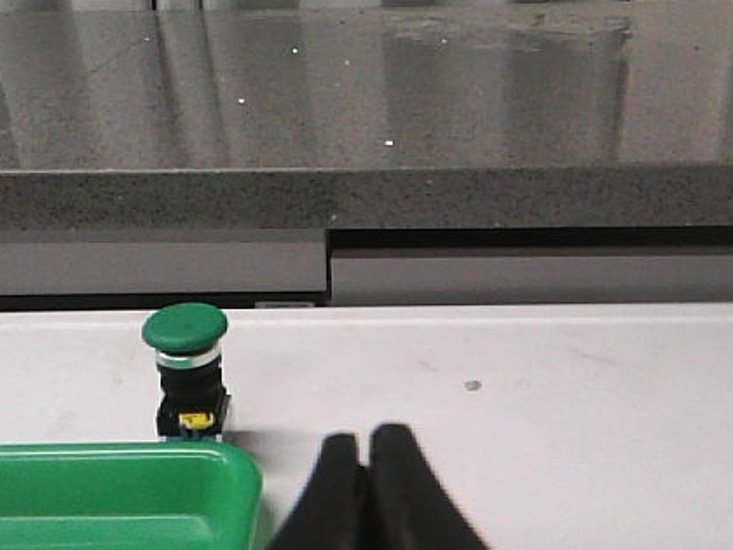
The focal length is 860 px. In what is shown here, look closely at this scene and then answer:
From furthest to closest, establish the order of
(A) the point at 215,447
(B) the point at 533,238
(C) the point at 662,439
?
(B) the point at 533,238, (C) the point at 662,439, (A) the point at 215,447

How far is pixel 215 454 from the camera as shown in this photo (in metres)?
0.386

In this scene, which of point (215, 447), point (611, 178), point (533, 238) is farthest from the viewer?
point (533, 238)

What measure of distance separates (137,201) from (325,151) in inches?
4.79

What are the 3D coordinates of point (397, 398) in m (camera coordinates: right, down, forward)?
(0.017, 0.068, 0.470)

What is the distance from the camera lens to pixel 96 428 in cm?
45.1

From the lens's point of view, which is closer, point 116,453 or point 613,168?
point 116,453

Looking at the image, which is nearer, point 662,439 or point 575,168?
point 662,439

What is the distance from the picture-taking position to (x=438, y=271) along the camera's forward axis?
56.1cm

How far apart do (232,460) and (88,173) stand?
0.225m

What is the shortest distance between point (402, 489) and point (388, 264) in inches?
18.32

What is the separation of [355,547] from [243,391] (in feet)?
1.325

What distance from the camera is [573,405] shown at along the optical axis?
0.462 m

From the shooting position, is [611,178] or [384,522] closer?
[384,522]

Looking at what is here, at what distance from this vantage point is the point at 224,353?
0.517 metres

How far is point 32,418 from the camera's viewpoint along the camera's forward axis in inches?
18.13

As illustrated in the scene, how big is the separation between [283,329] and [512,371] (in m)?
0.146

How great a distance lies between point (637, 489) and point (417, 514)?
345 mm

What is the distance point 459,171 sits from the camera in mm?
513

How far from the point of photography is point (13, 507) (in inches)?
15.33

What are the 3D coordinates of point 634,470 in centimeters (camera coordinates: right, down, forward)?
(12.8, 9.3, 41.5)

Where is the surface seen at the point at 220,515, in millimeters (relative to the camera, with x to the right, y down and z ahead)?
(-64, 106, 380)

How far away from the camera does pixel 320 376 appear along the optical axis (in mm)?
494
